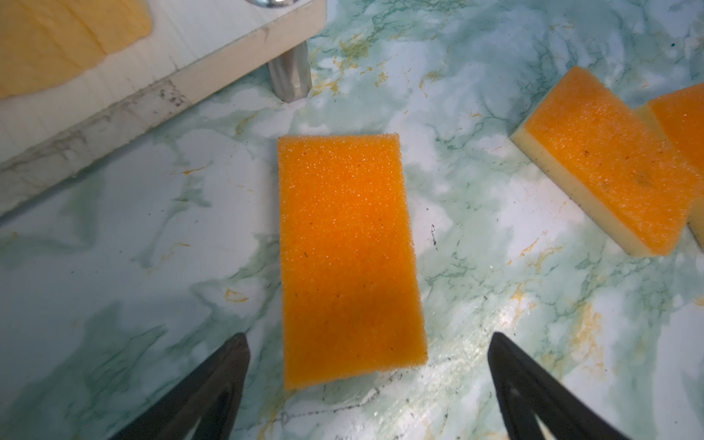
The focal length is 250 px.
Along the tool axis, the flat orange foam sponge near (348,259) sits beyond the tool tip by 4.2 cm.
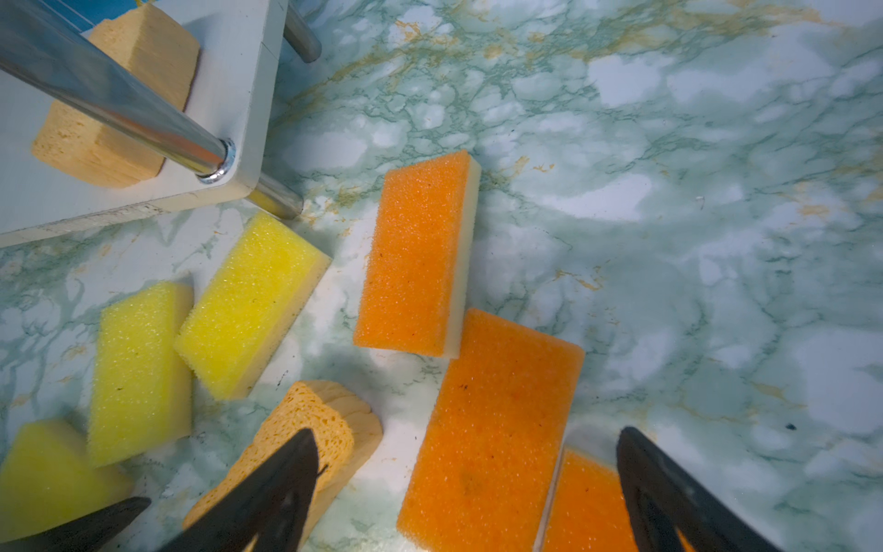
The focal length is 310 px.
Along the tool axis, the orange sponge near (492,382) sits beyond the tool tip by 6.0 cm.
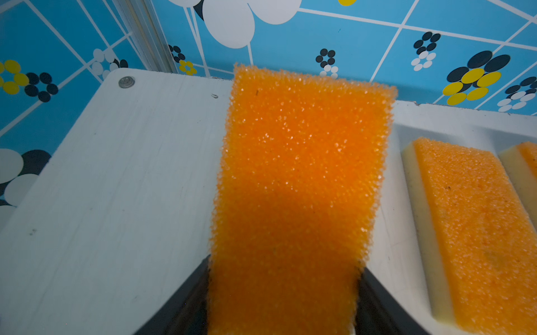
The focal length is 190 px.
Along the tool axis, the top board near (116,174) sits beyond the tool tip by 5.1 cm.
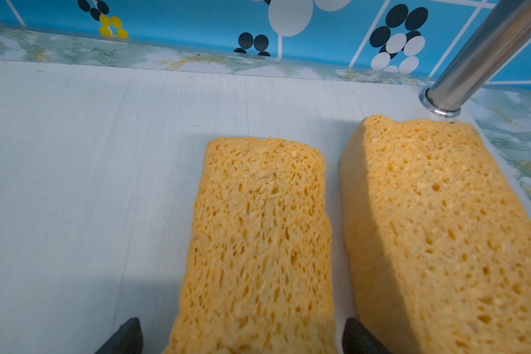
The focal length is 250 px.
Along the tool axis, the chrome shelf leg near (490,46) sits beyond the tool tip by 10.9 cm.
